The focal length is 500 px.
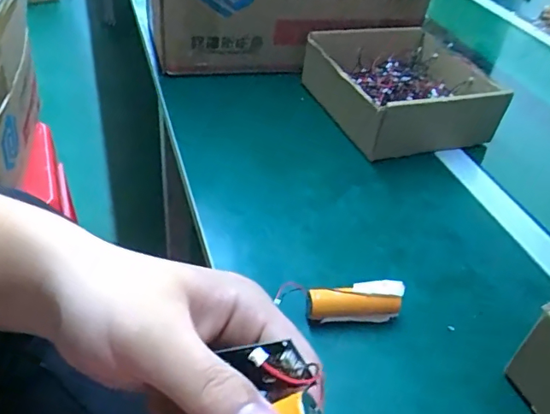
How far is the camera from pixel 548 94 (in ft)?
3.985

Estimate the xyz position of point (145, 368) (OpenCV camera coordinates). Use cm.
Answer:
(-4.8, 6.0, 18.5)

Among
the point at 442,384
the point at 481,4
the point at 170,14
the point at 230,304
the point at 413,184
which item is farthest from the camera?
the point at 481,4

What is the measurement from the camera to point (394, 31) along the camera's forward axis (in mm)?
721

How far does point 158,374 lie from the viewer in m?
0.183

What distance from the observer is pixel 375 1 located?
68.3 cm

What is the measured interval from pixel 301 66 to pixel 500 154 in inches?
39.70

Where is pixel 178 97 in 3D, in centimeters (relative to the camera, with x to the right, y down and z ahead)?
(-13.6, -15.2, 69.6)

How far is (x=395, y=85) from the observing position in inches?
26.42

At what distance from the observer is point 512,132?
4.677 feet

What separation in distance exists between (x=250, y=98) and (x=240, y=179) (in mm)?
117

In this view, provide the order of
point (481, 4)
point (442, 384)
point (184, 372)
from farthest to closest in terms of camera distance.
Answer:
point (481, 4)
point (442, 384)
point (184, 372)

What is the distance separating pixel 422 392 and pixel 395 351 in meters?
0.034

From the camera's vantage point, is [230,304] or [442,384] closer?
[230,304]

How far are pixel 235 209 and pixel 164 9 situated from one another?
278mm

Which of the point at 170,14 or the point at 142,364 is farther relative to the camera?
the point at 170,14

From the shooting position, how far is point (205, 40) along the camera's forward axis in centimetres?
66.7

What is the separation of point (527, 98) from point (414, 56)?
2.322 feet

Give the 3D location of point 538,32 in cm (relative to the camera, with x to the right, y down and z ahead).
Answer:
(56.6, -37.3, 106.9)

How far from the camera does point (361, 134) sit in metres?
0.585

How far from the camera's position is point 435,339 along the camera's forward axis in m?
0.389

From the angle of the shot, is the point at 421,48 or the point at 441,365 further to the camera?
the point at 421,48

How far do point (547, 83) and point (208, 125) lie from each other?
89.9 cm
